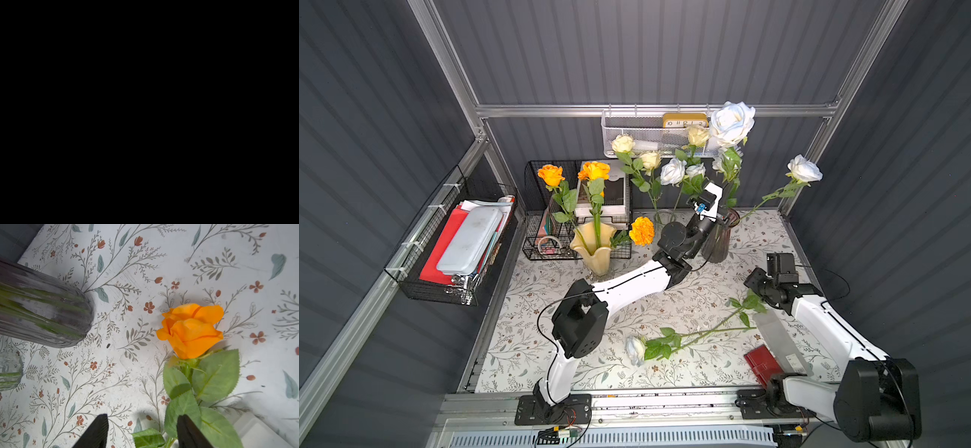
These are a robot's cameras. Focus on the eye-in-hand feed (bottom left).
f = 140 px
Wrist-cam up/down from the tool axis toward the orange rose at 191,330: Up
the orange rose at 191,330 distance along gripper axis: 6.7 centimetres
fingertip-to-orange rose at 191,330 lateral offset: Right by 4.2 centimetres
